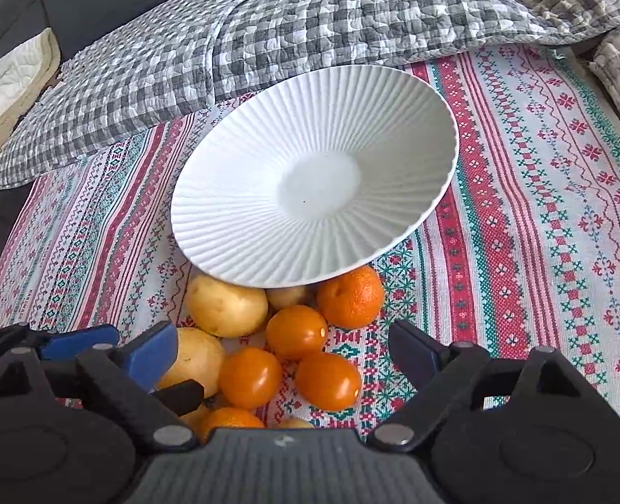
Roughly how far is the surface at column 380, row 161 from the surface at column 300, row 50 in the actual scene, in inches?
7
What's the distance from my viewpoint to the surface at column 300, row 50, in inches?
14
Depth ordering question: the surface at column 97, row 66 in front of the surface at column 380, row 161 relative to the camera? (yes/no)
No
